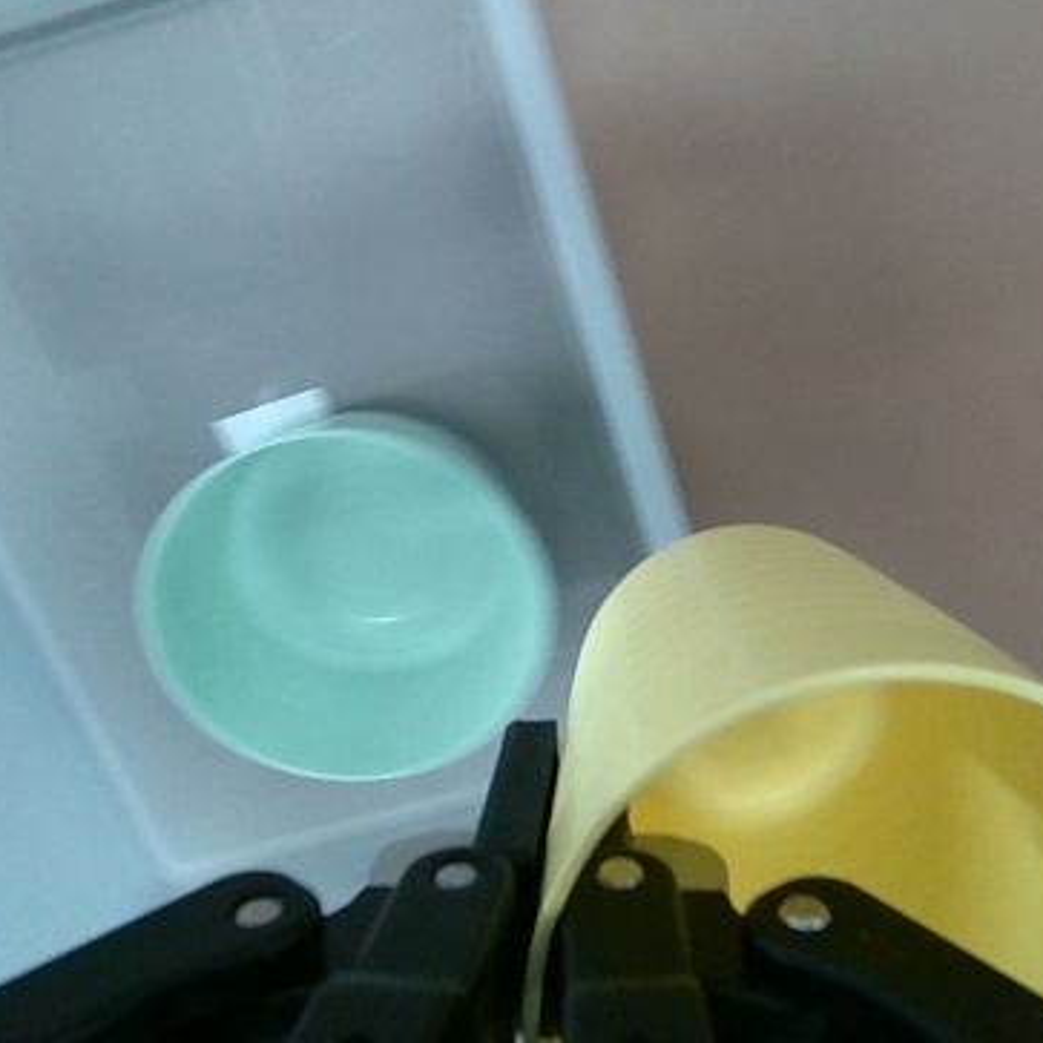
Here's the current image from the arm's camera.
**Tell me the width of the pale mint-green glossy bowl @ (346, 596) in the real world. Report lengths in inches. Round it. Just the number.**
5

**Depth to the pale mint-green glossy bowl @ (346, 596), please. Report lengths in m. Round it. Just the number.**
0.39

